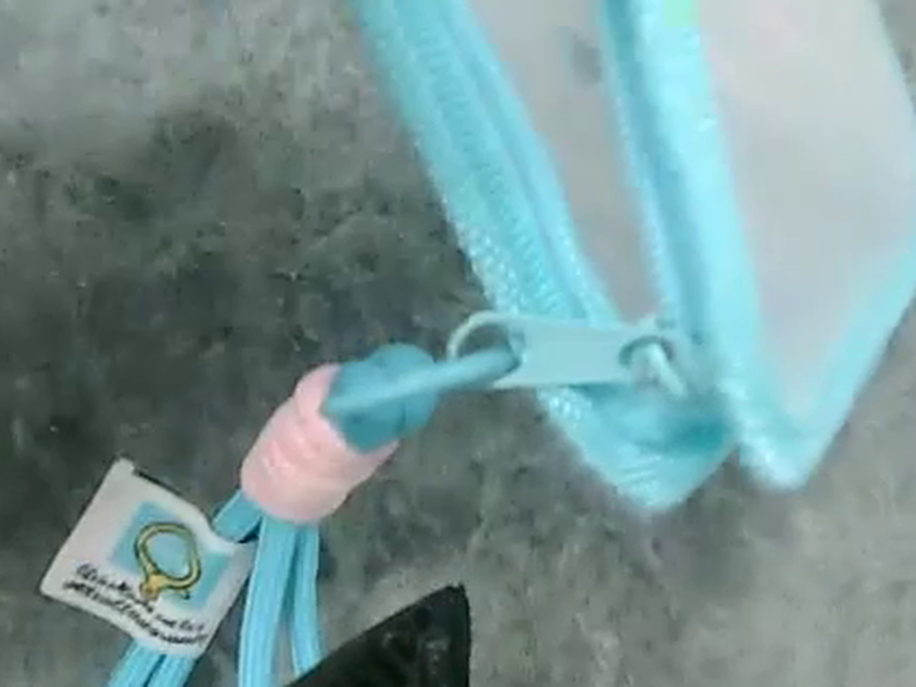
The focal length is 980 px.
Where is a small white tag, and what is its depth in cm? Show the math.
Position in the image: (142, 563)
Edge pixels: (78, 523), (225, 614)
Size in the image = √((225 - 78)² + (614 - 523)²) = 173 px
Physical size ≈ 3.1 cm
Depth = focal length × physical size / size in the image = 980 × 3.1 / 173 = 17.6 cm
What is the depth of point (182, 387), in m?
0.195
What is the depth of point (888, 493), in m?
0.272
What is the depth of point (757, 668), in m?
0.245
